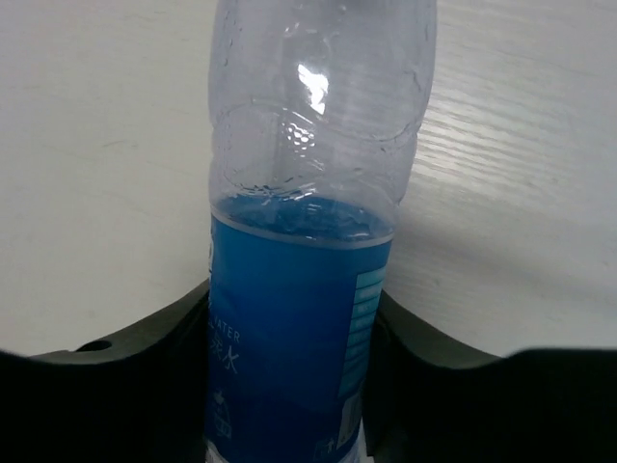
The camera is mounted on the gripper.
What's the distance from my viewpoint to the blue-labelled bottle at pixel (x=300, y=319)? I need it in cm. 9.0 cm
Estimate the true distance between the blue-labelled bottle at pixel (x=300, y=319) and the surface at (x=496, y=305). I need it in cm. 9.8 cm
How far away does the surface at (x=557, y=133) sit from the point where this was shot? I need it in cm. 14.0 cm
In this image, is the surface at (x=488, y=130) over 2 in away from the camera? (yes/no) Yes
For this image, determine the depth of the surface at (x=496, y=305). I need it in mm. 151 mm
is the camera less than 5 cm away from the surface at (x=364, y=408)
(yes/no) No
